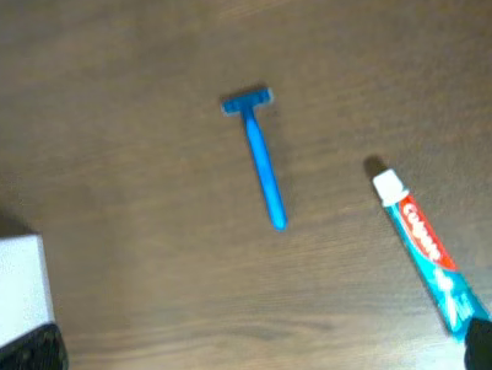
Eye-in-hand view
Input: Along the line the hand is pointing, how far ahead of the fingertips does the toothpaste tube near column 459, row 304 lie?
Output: 0.171 m from the fingertips.
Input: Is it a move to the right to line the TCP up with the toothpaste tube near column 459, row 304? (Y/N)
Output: Y
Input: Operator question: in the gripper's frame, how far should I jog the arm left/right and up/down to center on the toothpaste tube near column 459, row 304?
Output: Shift 0.155 m right and 0.127 m down.
